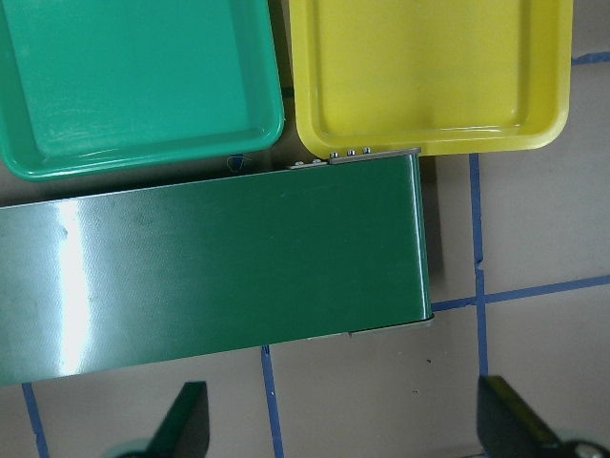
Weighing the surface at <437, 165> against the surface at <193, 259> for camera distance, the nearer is the surface at <193, 259>.
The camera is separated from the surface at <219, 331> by thirty-eight centimetres.
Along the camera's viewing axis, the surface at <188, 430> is twelve centimetres out.
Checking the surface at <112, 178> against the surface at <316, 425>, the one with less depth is the surface at <112, 178>.
